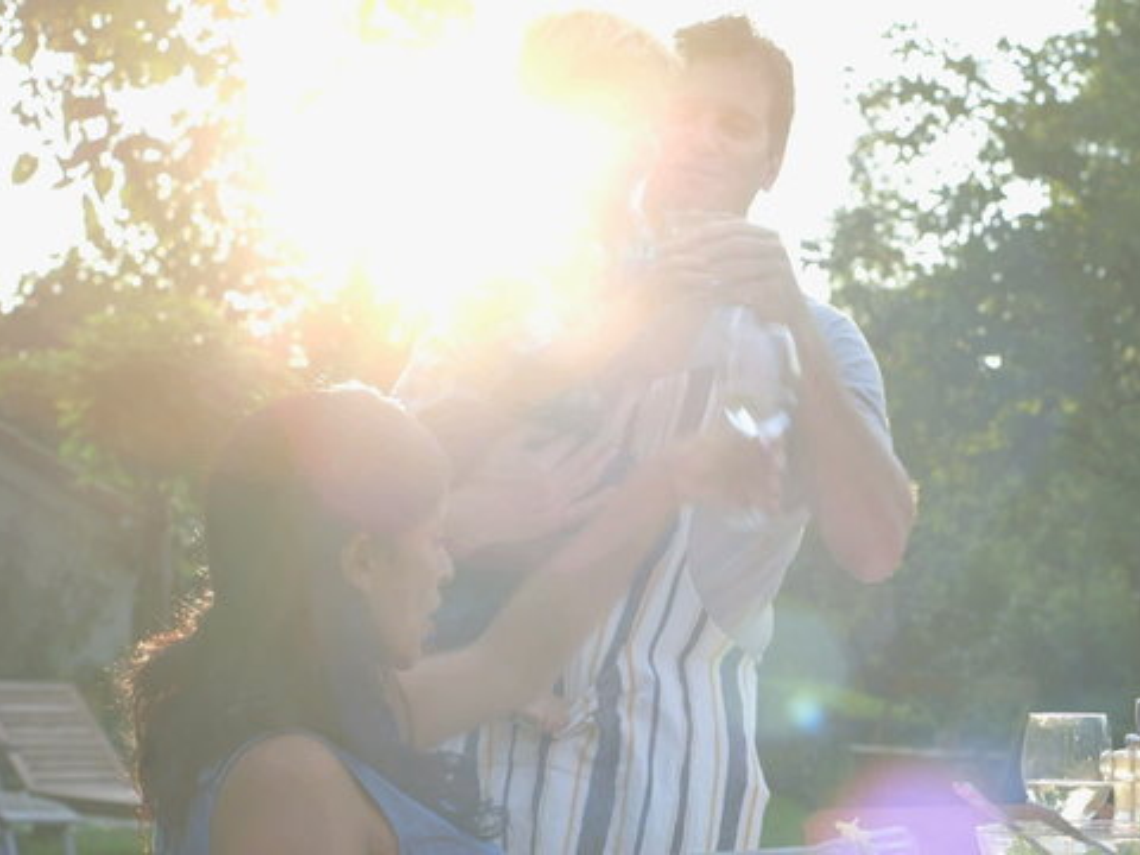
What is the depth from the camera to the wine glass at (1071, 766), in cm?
359.8
